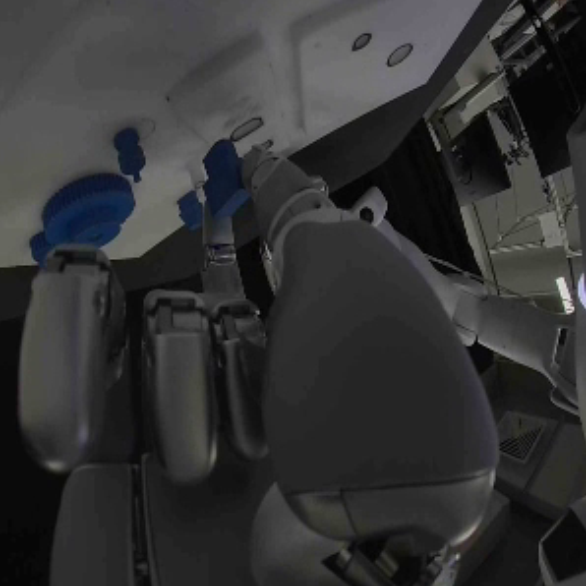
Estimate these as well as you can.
farther from viewpoint pixel <307, 158> vs pixel <128, 61> = pixel <307, 158>
camera-to-pixel <227, 24> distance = 8.4 cm
depth to pixel <441, 183> = 128.7 cm
Distance (pixel <128, 61>, pixel <321, 46>) = 9.4 cm
